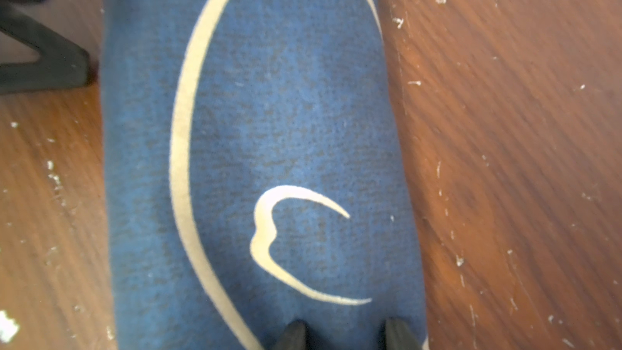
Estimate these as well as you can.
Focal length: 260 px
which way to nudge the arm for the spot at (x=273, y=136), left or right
Left, that's it.
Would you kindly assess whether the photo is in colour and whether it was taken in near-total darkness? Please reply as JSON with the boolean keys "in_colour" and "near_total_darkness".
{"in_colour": true, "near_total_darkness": false}
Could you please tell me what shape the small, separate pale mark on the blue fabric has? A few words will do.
An open, curved C shape
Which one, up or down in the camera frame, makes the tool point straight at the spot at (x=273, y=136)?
Direction: up.
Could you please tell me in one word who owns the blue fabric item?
Unknown
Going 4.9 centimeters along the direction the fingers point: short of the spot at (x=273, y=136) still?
no
